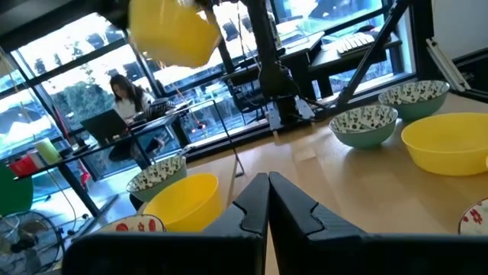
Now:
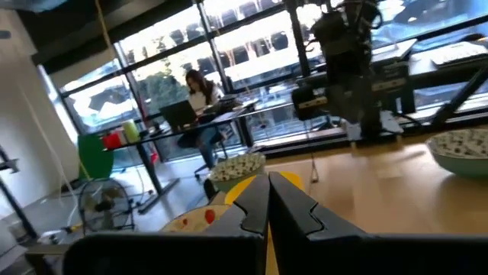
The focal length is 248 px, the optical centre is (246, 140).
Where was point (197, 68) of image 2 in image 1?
[125, 74]
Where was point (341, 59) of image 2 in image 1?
moved
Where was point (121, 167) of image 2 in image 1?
[45, 195]
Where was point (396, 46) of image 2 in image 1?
[308, 38]
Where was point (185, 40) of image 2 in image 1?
[105, 43]
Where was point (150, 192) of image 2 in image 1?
[84, 216]
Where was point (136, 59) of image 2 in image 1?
[47, 69]
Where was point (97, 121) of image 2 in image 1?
[6, 146]
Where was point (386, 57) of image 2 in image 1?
[298, 49]
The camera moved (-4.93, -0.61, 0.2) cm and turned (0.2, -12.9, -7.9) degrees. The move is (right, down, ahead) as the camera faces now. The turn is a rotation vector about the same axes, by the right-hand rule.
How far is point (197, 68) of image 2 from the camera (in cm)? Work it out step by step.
Match in image 1: (125, 74)
Lens distortion: small
With the camera's turn undone = (125, 74) rotated by (-0.2, 12.9, 7.9) degrees = (197, 69)
Parallax in y = 69 − 68 = 1 px, too small to triangulate
Depth by eye ≈ 336.0 cm
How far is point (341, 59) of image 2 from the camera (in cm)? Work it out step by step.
Match in image 1: it moved, so can't triangulate
Depth by eye ≈ 41.8 cm
